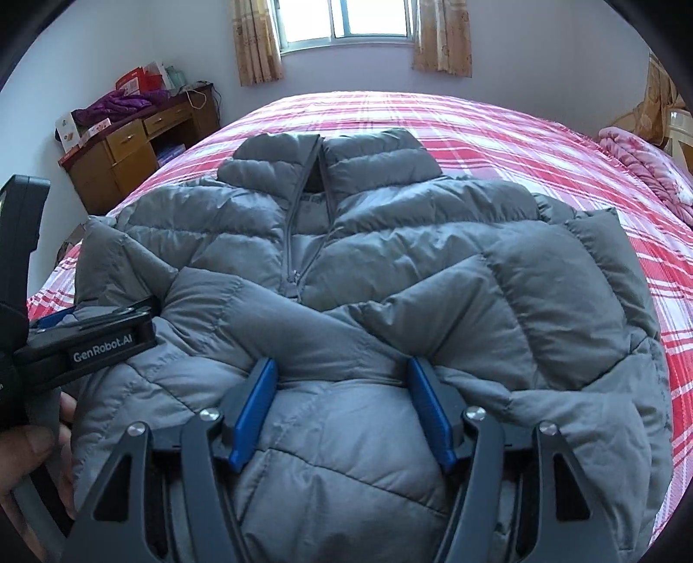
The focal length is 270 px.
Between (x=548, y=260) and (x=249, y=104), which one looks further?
(x=249, y=104)

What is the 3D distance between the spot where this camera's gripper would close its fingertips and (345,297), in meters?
0.04

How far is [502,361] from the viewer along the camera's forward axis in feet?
0.33

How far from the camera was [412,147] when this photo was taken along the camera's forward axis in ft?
0.68

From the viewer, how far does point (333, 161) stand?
19.8cm

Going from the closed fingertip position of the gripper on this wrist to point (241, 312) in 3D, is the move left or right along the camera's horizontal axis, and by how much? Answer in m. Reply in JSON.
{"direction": "left", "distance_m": 0.049}

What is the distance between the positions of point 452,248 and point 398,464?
10.6cm

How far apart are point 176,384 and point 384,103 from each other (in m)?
0.79

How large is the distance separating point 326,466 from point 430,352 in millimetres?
69

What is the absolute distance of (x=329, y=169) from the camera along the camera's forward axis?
197 millimetres

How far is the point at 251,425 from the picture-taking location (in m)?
0.08

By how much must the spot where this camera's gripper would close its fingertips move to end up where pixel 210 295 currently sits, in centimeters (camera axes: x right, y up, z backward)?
(-7.0, 3.6, -0.3)

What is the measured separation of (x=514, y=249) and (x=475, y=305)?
0.04m

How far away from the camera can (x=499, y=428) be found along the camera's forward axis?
0.06 m

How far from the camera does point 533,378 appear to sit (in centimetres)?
9.1

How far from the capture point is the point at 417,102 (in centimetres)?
60.7

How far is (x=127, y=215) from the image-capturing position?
175 millimetres

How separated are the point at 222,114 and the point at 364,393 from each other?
91.78 inches

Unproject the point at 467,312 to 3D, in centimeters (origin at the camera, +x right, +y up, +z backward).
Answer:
(6.0, -0.8, -11.3)

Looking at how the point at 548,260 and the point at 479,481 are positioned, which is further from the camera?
the point at 548,260

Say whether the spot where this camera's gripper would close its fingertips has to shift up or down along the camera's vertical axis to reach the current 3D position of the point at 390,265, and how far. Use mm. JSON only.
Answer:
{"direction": "up", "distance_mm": 51}

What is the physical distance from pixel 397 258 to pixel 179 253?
5.58 inches

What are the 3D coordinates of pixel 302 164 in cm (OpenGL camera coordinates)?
(-2.9, 10.7, -19.8)

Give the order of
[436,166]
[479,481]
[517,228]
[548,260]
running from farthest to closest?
1. [436,166]
2. [517,228]
3. [548,260]
4. [479,481]

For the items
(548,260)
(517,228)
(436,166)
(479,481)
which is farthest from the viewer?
(436,166)

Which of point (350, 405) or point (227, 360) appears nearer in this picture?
point (350, 405)

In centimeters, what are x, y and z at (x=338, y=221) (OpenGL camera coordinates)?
(0.0, 4.9, -17.1)
